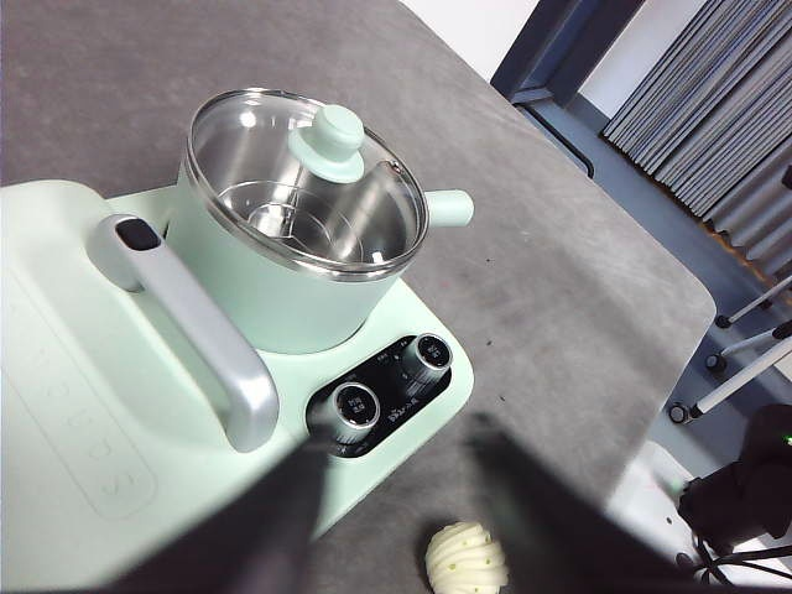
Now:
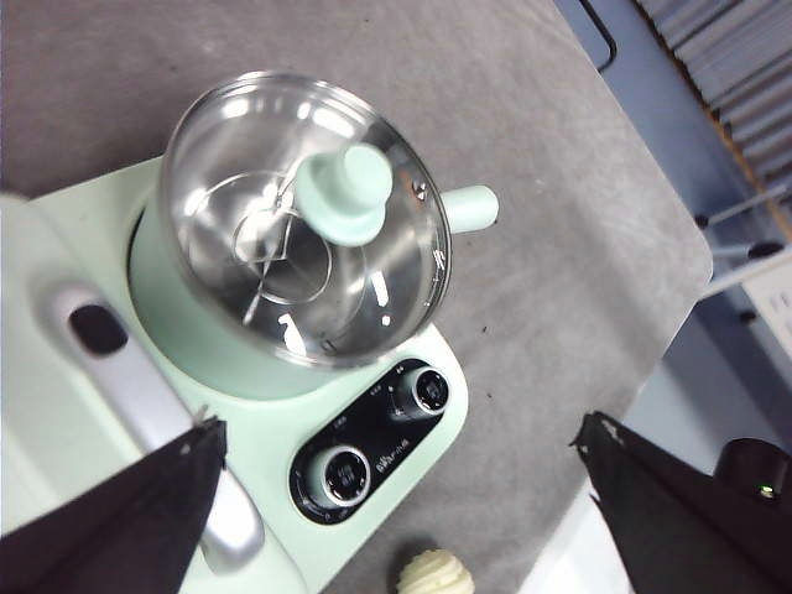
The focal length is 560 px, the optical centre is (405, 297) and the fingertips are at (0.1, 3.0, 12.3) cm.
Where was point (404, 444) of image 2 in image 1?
[413, 402]
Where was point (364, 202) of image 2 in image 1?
[344, 140]
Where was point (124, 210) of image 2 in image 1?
[157, 218]
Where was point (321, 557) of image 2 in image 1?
[337, 483]
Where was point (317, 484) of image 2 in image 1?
[330, 412]
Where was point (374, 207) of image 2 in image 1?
[352, 150]
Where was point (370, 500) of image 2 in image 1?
[384, 442]
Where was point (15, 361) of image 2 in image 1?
[70, 278]
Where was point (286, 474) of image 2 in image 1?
[303, 412]
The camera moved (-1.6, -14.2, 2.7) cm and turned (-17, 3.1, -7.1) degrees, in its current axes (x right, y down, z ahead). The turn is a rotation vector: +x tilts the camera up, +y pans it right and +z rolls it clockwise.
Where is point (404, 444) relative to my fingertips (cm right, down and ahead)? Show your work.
In image 1: (413, 402)
Lens distortion: small
Corrected for the turn = (413, 402) rotated by (17, -3.1, 7.1) degrees = (380, 233)
Shift in y = 233 − 444 = -211 px
Pixels from centre = 233 − 297 = -64 px
Depth = (focal length × move down − pixels from centre × move ahead) ÷ shift = (560 × (-14.2) − (-64) × 2.7) ÷ (-211) = (-7952 − (-172.8)) ÷ (-211) = -7779.2 ÷ (-211) = 36.9 cm
Right of the camera = (x − centre x) × depth ÷ focal length = (404 − 405) × 36.9 ÷ 560 = -0.1 cm
Down from the camera = (y − centre y) × depth ÷ focal length = (444 − 297) × 36.9 ÷ 560 = 9.7 cm
From the fingertips = (right, down, depth) − fingertips = (-0.1, 9.7, 36.9) − (0.1, 3.0, 12.3) = (-0.2, 6.7, 24.6) cm
Between the fingers? no
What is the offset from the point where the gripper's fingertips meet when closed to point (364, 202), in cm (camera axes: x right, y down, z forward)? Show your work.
In image 1: (344, 140)
Lens distortion: small
Corrected for the turn = (344, 140) rotated by (17, -3.1, 7.1) degrees = (336, -73)
Shift in y = -73 − 202 = -275 px
Pixels from centre = -73 − 297 = -370 px
Depth = (focal length × move down − pixels from centre × move ahead) ÷ shift = (560 × (-14.2) − (-370) × 2.7) ÷ (-275) = (-7952 − (-999)) ÷ (-275) = -6953 ÷ (-275) = 25.3 cm
Right of the camera = (x − centre x) × depth ÷ focal length = (364 − 405) × 25.3 ÷ 560 = -1.9 cm
Down from the camera = (y − centre y) × depth ÷ focal length = (202 − 297) × 25.3 ÷ 560 = -4.3 cm
From the fingertips = (right, down, depth) − fingertips = (-1.9, -4.3, 25.3) − (0.1, 3.0, 12.3) = (-2.0, -7.3, 13.0) cm
Between the fingers? no
